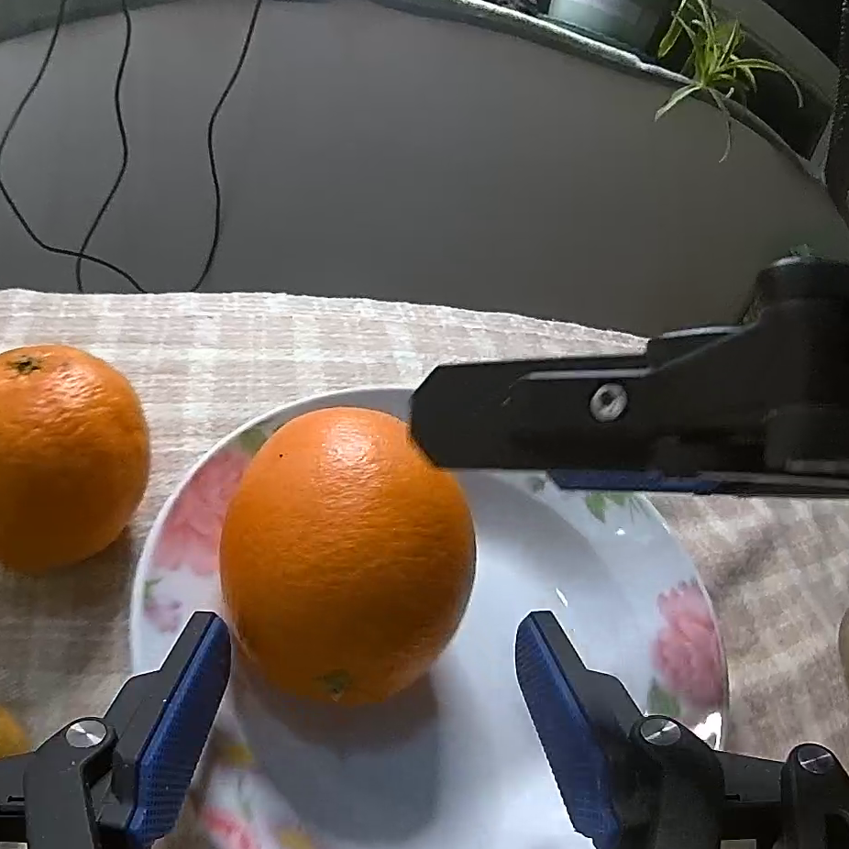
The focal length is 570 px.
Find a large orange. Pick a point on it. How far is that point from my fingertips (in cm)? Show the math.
Where the fingertips would meet: at (372, 623), depth ~ 13.1 cm
Large orange: at (346, 538), depth ~ 11.6 cm
Forward = object depth - fingertip depth = 11.6 - 13.1 = -1.5 cm
Right of the fingertips ~ -0.5 cm
Down from the fingertips ~ -2.2 cm
Distance = sqrt(forward**2 + right**2 + down**2) = sqrt((-1.5)**2 + (-0.5)**2 + (-2.2)**2) = 2.7 cm
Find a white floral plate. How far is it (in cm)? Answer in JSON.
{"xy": [412, 820], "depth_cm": 12.7}
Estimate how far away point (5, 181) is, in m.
0.39
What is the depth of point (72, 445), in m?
0.14
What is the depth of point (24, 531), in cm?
13.3
